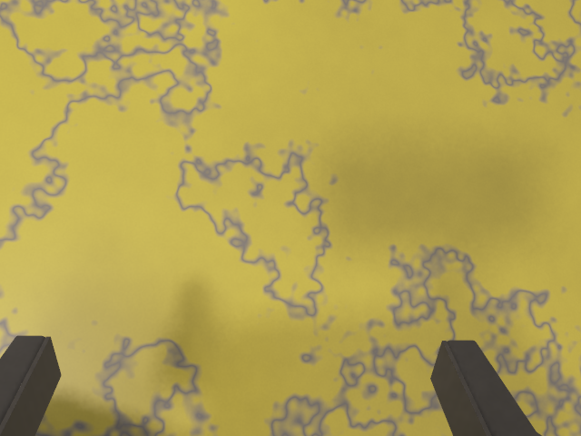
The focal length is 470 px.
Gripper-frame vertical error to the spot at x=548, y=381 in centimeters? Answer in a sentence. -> Relative to where the jaws point in the wrist view, the spot at x=548, y=381 is 7.0 cm down.
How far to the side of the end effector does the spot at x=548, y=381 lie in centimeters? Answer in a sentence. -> Measured sideways from the fingers, the position of the spot at x=548, y=381 is 11.1 cm right.
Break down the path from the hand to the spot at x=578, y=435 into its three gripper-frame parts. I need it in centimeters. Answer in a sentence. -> In the tool frame, the spot at x=578, y=435 is offset from the fingertips by 12.0 cm right, 8.5 cm down and 4.0 cm forward.
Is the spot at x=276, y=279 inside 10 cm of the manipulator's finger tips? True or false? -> True.
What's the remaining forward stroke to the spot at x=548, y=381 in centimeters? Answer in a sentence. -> For the fingertips to be even with the spot at x=548, y=381, the arm must advance 5.2 cm.
